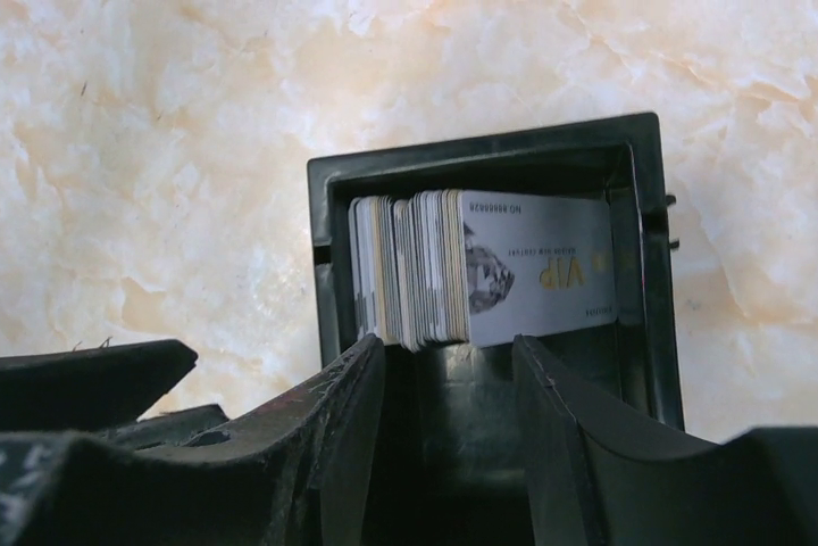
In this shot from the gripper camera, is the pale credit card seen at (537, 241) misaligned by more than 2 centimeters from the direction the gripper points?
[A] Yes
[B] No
A
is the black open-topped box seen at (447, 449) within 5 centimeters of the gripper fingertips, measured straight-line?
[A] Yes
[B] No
B
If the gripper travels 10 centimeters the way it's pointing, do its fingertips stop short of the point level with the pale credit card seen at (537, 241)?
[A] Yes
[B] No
B
